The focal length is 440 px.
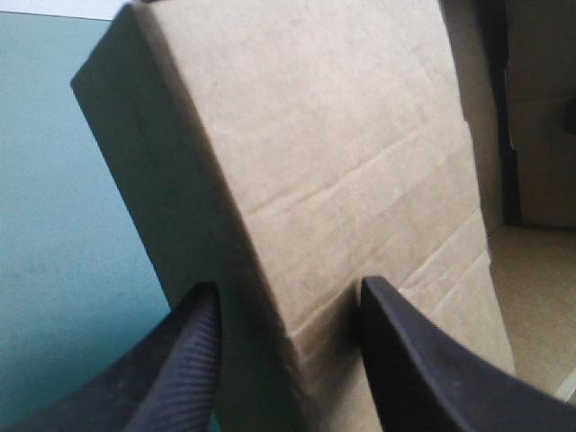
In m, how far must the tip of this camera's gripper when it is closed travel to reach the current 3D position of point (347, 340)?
0.019

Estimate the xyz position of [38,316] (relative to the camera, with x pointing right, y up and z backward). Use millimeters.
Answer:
(-182, -91, -333)

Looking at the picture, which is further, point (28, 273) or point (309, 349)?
point (28, 273)

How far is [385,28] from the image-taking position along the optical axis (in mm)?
149

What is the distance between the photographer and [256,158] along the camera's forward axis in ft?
0.349

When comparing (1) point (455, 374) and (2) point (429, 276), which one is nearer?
(1) point (455, 374)

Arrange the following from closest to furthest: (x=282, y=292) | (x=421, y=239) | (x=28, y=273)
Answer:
(x=282, y=292), (x=421, y=239), (x=28, y=273)

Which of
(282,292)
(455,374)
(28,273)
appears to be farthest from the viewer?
(28,273)

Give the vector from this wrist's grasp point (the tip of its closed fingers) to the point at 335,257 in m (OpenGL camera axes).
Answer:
(0.012, 0.014, -0.004)

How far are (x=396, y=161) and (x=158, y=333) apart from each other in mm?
94

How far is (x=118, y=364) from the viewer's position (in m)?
0.080

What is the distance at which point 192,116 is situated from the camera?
9.6 cm

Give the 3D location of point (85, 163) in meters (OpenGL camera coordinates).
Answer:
(-0.186, 0.029, -0.421)

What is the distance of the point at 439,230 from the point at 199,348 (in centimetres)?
10.6

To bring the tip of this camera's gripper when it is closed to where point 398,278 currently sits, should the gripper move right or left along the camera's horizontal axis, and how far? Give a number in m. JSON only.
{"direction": "right", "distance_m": 0.035}

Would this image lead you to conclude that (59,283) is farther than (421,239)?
Yes

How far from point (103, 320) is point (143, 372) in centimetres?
31.4

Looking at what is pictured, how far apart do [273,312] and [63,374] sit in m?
0.285

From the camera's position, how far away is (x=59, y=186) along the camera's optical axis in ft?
1.293

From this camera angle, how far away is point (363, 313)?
0.111m

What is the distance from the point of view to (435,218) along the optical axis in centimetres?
16.5

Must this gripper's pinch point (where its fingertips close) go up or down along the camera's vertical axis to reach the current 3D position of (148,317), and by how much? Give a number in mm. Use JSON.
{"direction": "down", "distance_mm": 73}

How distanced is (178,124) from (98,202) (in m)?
0.341

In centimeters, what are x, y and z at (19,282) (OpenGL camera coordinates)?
(-19.9, -6.6, -33.7)

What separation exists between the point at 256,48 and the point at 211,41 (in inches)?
0.52

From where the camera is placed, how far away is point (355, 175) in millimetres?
132

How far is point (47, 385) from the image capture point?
315 millimetres
